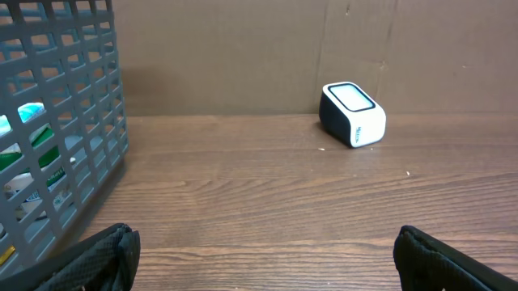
Q: I'm trying to figure out where the white barcode scanner is compared to the tips of the gripper fingers. Can you give me x, y, z in cm? The axes follow the camera: x right, y up, z backward.
A: (16.7, 8.4, -37.3)
